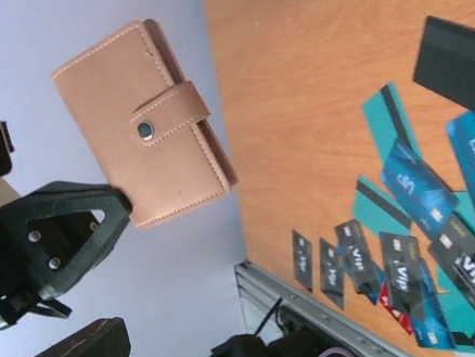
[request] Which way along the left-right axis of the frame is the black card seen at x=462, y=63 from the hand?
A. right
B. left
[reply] A. right
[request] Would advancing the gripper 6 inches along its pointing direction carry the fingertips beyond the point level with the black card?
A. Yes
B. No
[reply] B. No
